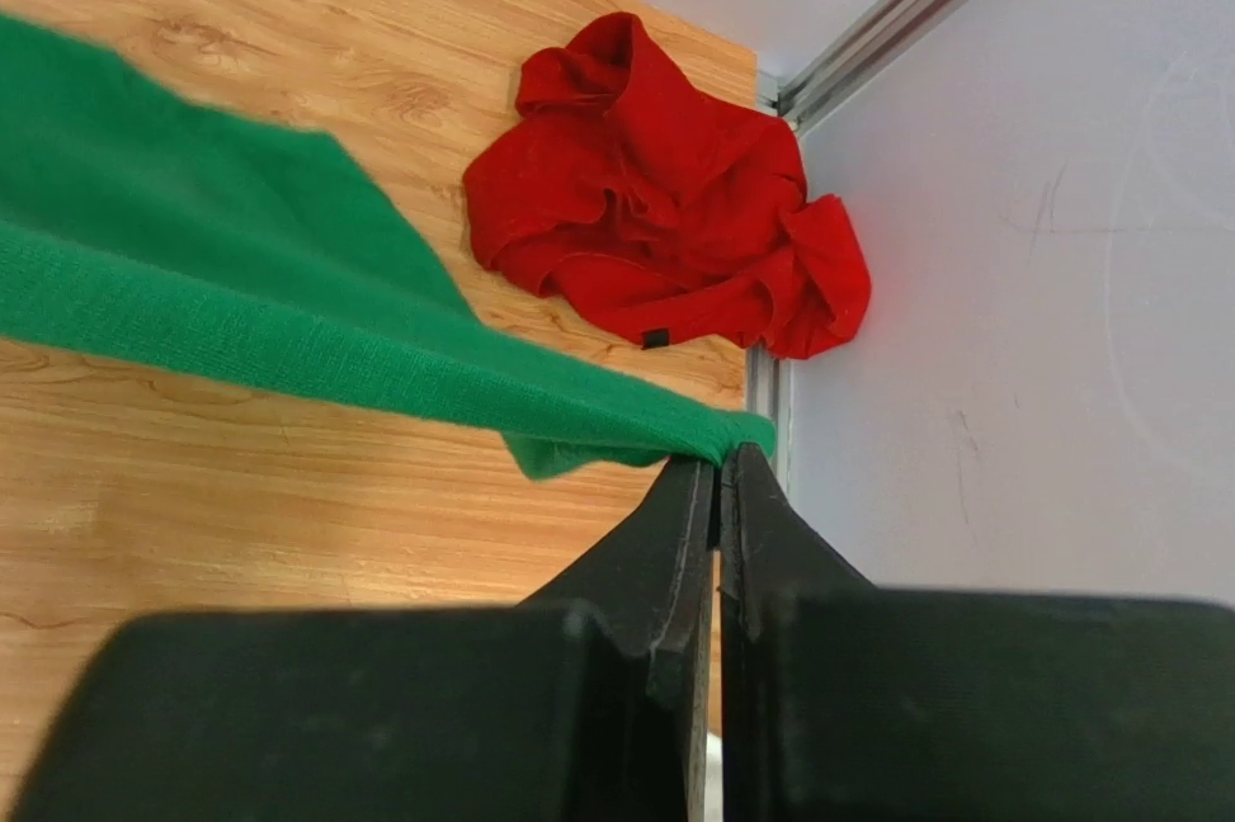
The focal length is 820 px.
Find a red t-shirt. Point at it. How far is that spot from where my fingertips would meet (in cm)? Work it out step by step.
Where the fingertips would meet: pixel (711, 457), depth ~ 14.9 cm
Red t-shirt: pixel (674, 234), depth ~ 50.9 cm
Ahead = object depth - fingertip depth = 50.9 - 14.9 = 36.0 cm
Right of the fingertips ~ -2.4 cm
Down from the fingertips ~ -9.7 cm
Distance = sqrt(ahead**2 + right**2 + down**2) = sqrt(36.0**2 + (-2.4)**2 + (-9.7)**2) = 37.4 cm
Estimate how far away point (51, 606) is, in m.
0.352
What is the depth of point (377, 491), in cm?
43.1
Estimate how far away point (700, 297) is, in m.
0.517
